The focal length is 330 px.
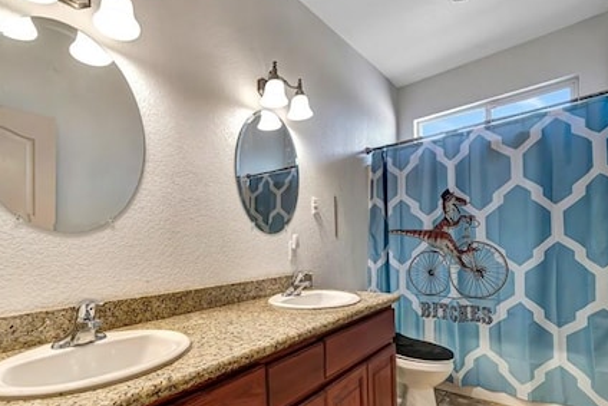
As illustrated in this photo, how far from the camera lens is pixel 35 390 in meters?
0.51

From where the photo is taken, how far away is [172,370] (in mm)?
651

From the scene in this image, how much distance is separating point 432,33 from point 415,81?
0.68m

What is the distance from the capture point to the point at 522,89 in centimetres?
289

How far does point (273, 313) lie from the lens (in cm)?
126

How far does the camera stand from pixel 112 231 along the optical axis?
107 cm

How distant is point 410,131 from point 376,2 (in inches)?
52.0

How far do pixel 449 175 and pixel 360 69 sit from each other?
3.50 ft

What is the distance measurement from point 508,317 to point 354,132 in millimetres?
1595

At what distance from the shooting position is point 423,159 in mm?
2624

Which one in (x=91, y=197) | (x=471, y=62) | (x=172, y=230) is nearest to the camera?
(x=91, y=197)

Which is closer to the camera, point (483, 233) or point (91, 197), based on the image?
point (91, 197)

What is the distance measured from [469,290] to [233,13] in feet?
7.21

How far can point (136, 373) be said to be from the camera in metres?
0.61

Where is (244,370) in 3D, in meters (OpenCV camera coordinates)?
(-0.16, 0.45, 0.82)

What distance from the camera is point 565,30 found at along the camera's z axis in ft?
9.12

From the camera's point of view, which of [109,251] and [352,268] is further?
[352,268]

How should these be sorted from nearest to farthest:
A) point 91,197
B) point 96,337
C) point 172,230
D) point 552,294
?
point 96,337 < point 91,197 < point 172,230 < point 552,294

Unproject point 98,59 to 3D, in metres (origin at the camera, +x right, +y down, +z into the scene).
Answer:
(-0.73, -0.49, 1.11)

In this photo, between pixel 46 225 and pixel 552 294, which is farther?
pixel 552 294

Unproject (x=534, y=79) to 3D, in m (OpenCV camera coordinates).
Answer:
(1.63, -0.87, 2.86)

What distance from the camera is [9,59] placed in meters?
0.91

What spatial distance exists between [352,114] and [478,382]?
2.05 m
